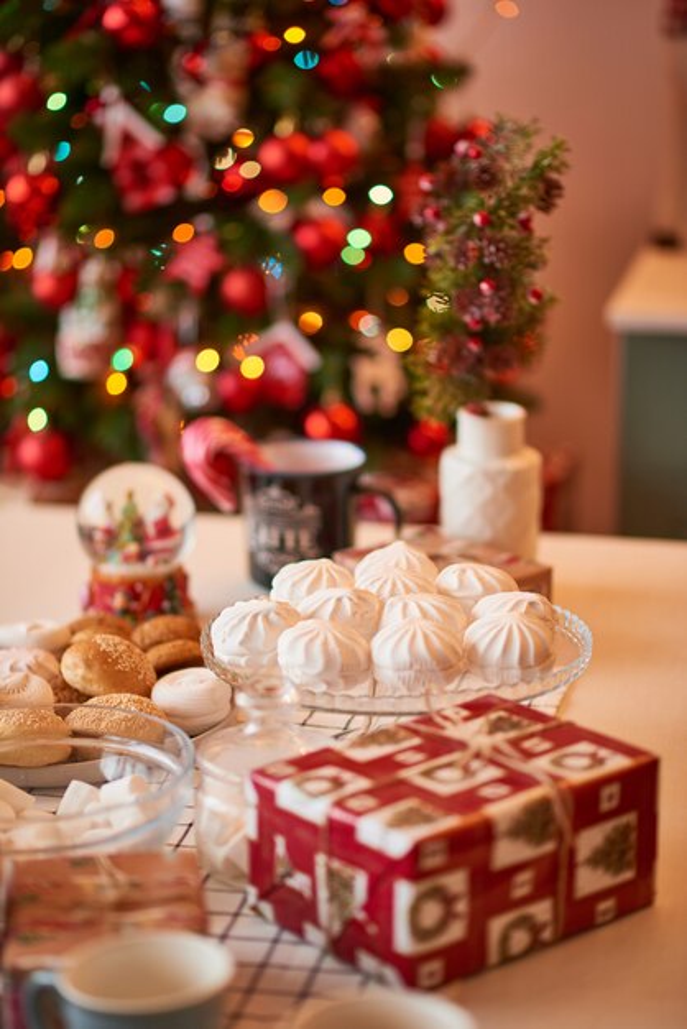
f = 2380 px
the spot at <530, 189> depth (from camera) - 1.86m
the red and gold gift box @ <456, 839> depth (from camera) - 1.37m
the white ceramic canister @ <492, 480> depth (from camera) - 1.96m
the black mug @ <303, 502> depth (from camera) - 1.98m
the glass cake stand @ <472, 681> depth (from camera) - 1.61m
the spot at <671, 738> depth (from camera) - 1.72m
